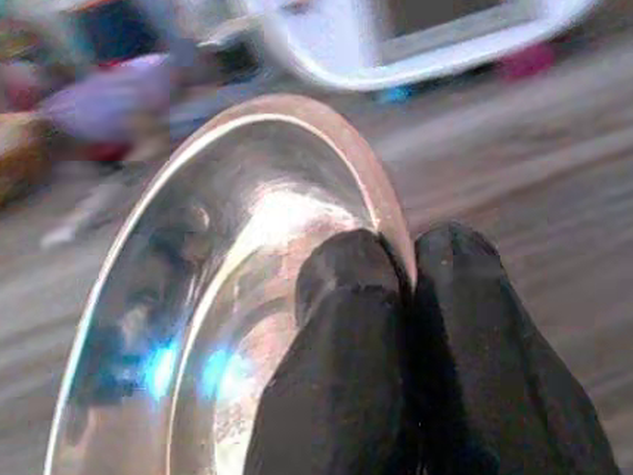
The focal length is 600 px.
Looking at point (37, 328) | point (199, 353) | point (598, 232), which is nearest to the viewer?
point (199, 353)

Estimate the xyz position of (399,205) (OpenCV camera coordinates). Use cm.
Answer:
(1.4, -0.5, 9.8)

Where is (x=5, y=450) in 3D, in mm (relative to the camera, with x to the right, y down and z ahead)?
(-137, 94, 274)

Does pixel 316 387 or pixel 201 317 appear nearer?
pixel 316 387

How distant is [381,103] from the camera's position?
0.472 metres

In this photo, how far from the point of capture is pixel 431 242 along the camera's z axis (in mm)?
88

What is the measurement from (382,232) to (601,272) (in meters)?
0.159

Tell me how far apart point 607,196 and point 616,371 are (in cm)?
10.8

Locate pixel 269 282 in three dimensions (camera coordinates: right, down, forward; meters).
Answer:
(-0.013, 0.013, 0.172)

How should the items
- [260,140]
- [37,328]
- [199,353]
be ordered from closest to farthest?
[260,140] < [199,353] < [37,328]

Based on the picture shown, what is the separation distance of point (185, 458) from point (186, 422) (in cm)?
1.0

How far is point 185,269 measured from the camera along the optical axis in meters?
0.191

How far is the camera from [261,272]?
0.575 ft

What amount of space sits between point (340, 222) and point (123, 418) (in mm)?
98

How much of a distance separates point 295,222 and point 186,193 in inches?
1.45

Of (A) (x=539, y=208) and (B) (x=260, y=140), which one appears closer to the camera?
(B) (x=260, y=140)

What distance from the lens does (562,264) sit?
233mm

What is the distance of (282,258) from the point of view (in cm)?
16.9

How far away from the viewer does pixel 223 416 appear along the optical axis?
0.176m

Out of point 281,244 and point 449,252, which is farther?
point 281,244

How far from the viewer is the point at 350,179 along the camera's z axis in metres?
0.120

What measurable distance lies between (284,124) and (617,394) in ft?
0.417

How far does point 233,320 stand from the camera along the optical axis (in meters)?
0.181
